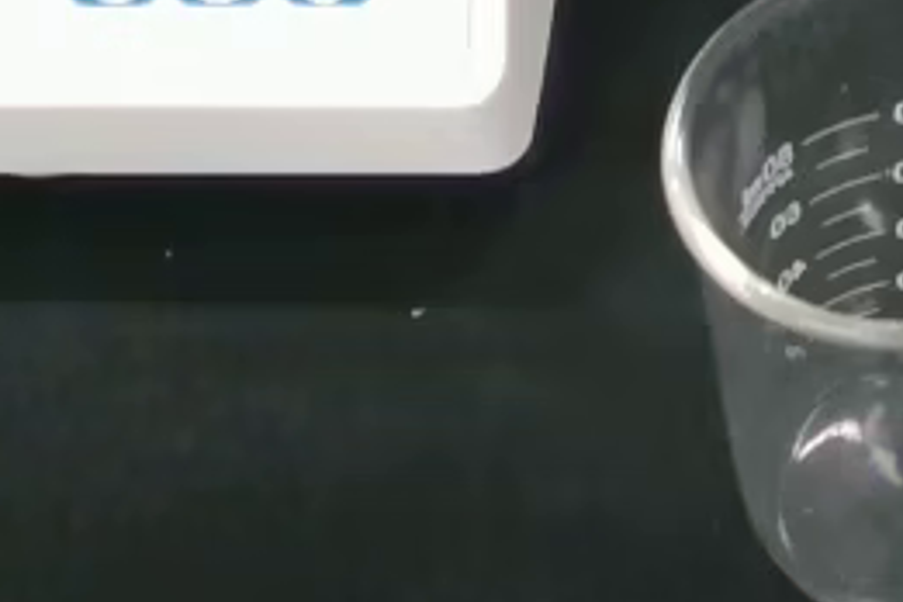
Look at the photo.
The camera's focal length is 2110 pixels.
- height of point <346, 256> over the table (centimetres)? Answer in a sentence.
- It's 0.0cm up.
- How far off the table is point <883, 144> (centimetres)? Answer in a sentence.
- It's 4.7cm up.
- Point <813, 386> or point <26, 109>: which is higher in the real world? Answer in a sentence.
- It's point <813, 386>.
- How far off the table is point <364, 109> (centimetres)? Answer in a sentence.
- Its height is 1.9cm.
